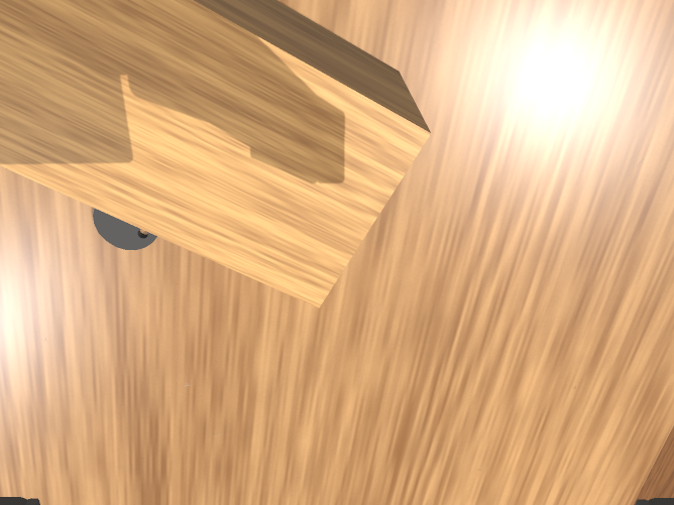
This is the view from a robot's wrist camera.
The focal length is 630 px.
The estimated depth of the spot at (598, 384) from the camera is 0.291 m.
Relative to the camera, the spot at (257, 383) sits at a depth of 0.285 m.
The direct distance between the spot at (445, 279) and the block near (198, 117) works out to 0.141 m.
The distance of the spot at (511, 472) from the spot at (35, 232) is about 0.248 m.
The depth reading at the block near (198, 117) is 0.154 m.
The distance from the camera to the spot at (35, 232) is 0.247 m.
